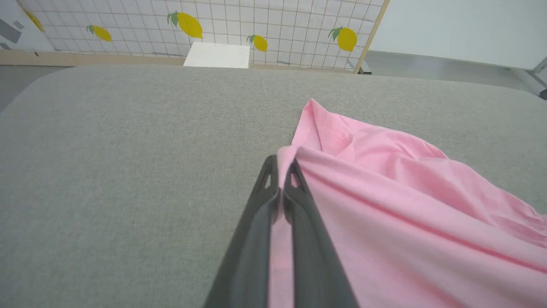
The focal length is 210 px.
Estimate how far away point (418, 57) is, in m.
1.031
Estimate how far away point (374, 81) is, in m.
0.367
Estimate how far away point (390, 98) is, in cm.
34.1
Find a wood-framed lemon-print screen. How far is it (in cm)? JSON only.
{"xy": [256, 26], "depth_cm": 69.9}
